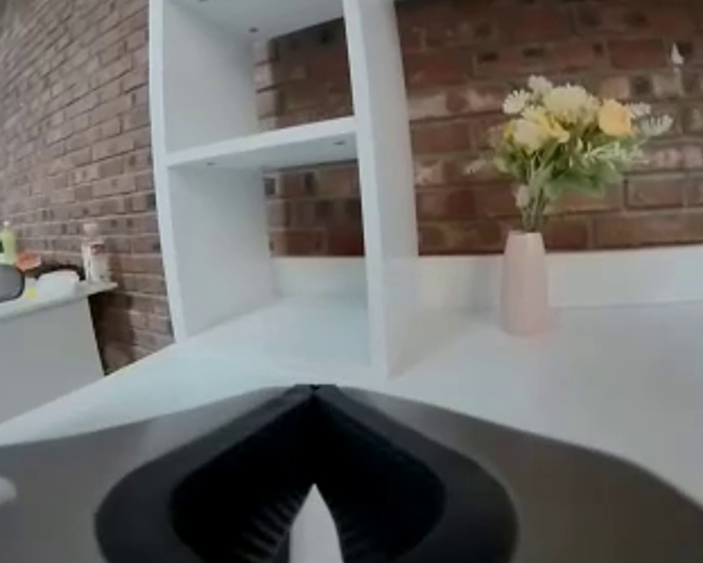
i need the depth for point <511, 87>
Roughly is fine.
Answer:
approx. 48 cm
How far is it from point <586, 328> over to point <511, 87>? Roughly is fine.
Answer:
approx. 39 cm
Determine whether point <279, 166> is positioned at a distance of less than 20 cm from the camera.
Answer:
nope
